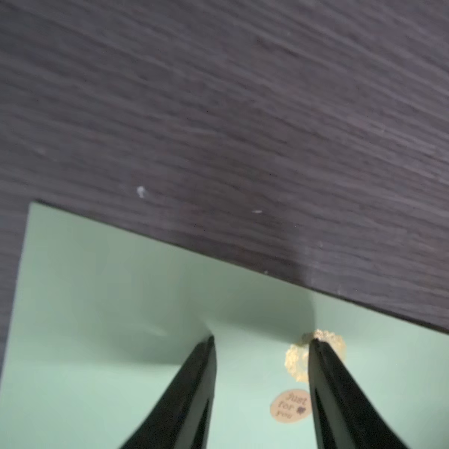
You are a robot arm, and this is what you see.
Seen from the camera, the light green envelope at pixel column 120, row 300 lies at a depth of 0.085 m.
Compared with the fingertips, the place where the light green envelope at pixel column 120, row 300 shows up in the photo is higher.
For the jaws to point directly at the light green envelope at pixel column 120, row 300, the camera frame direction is up.
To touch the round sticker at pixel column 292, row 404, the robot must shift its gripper 0.016 m to the right, 0.030 m down and 0.001 m forward.
